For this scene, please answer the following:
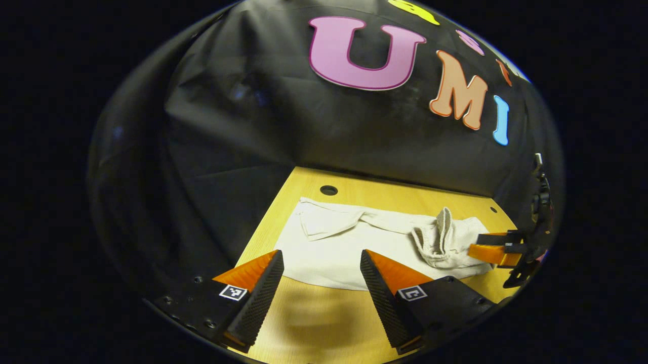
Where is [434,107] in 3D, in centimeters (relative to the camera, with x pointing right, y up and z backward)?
(33.2, 29.8, -36.9)

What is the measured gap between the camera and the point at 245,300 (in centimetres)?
6.2

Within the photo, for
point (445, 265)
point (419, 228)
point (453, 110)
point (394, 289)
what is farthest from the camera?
point (453, 110)

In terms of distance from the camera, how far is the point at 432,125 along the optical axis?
0.412 m

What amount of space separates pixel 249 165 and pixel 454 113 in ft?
2.401

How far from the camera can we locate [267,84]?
352mm

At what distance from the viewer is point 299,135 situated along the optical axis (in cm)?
48.1

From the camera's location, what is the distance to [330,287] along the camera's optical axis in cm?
22.4

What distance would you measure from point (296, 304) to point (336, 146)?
0.475 metres

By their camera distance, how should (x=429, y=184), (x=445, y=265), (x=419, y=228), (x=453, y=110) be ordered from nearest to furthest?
(x=445, y=265)
(x=419, y=228)
(x=453, y=110)
(x=429, y=184)

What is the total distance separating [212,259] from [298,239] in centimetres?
50.4

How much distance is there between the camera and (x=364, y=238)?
32.2cm

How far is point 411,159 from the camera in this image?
50.9 cm

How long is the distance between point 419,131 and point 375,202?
11.83 inches

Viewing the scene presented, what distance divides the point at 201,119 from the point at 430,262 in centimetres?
70.5

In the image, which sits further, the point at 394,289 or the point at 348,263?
the point at 348,263

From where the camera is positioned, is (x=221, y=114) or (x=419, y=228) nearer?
(x=419, y=228)

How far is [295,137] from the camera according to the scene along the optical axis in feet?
1.596

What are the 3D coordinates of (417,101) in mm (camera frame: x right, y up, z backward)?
(266, 305, -364)

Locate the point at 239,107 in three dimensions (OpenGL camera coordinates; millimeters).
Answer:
(-264, 287, -384)

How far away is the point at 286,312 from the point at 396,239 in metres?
0.270

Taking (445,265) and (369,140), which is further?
(369,140)

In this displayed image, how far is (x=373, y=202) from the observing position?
0.466 meters
